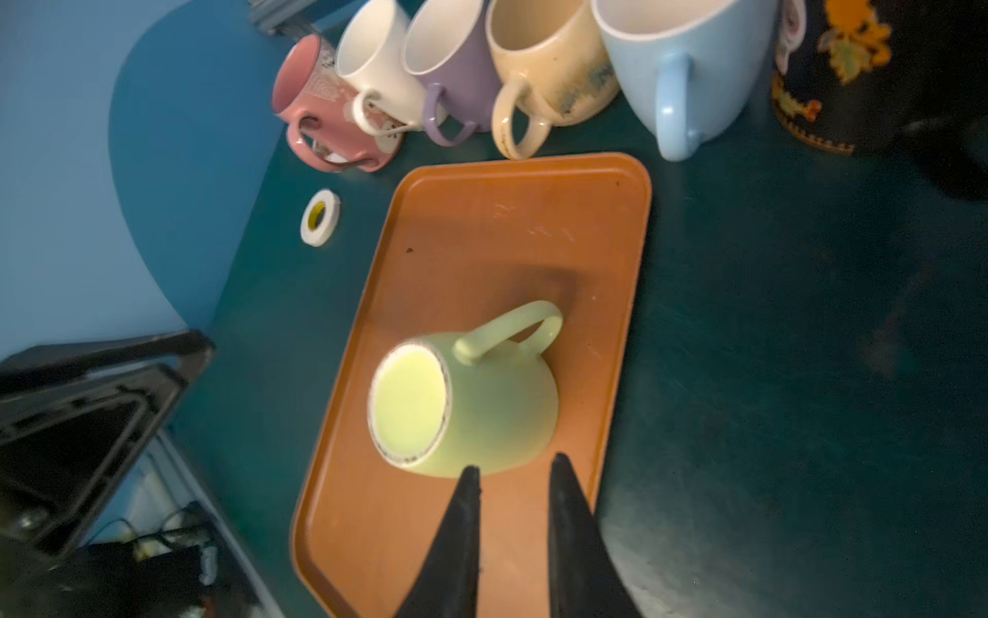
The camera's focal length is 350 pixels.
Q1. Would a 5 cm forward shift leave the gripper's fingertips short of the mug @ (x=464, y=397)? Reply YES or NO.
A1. YES

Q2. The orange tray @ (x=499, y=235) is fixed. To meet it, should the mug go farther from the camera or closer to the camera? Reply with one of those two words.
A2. farther

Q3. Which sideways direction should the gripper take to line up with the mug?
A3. left

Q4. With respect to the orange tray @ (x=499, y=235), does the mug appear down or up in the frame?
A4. down

